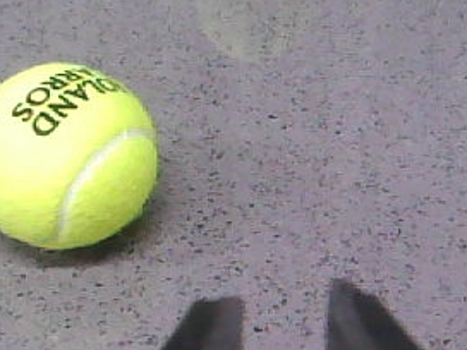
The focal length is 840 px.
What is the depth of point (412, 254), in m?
0.333
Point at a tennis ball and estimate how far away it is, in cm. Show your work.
Position in the image: (59, 160)
Edge pixels: (60, 64), (60, 247)
Apparent size = 247 − 64 = 183 px
Real size ≈ 6.5 cm
Depth = focal length × real size / apparent size = 840 × 6.5 / 183 = 29.8 cm
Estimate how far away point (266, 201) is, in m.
0.350
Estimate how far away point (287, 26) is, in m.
0.447
